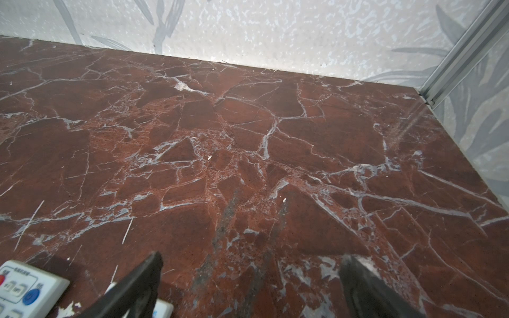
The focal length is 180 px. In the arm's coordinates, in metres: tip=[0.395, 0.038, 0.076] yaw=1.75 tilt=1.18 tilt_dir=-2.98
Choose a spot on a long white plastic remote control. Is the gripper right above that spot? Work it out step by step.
Long white plastic remote control: at (38, 294)
Where the gripper would land: (243, 285)
Offset right in the image ≈ -0.145 m
Offset up in the image ≈ -0.007 m
Image right, in the arm's axes = (cos(yaw), sin(yaw)) = (cos(1.75), sin(1.75)) = (-0.178, 0.984)
Image up, in the arm's axes = (-sin(yaw), cos(yaw)) = (-0.984, -0.178)
Move = offset right * image right + offset up * image up = -0.145 * (-0.178, 0.984) + (-0.007) * (-0.984, -0.178) = (0.033, -0.141) m
Goal = tip + move = (0.395, 0.038) + (0.033, -0.141) = (0.428, -0.103) m
Length of the move = sqrt(0.033^2 + (-0.141)^2) = 0.145 m
Lined up (within 0.02 m)? 0.145 >= 0.02, so no
